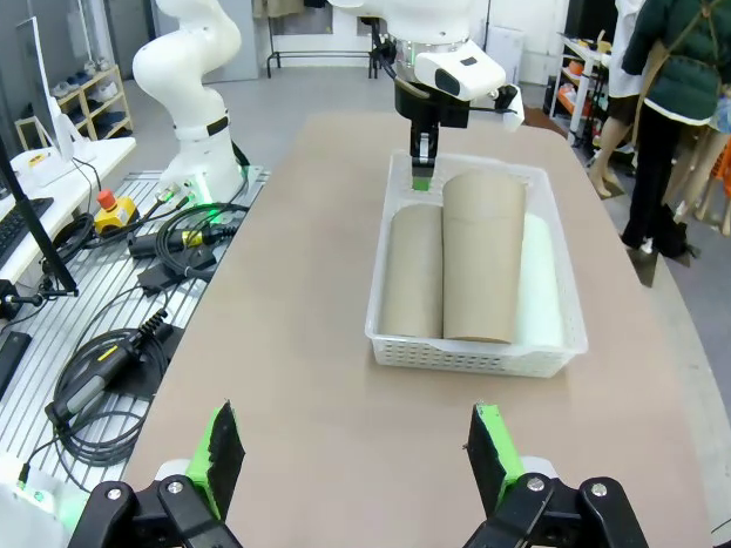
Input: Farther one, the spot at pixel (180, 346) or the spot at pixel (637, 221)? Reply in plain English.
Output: The spot at pixel (637, 221) is deeper.
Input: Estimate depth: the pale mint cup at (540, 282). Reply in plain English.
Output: The camera is 40.7cm from the pale mint cup at (540, 282).
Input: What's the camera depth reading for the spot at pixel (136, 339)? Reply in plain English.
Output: It's roughly 58.6cm from the lens.
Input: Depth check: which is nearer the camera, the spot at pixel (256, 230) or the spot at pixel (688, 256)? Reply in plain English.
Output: Going with the spot at pixel (256, 230).
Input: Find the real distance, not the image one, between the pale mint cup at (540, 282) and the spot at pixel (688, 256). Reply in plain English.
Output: roughly 215.6cm
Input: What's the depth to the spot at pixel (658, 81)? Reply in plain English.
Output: 128.9cm from the camera.
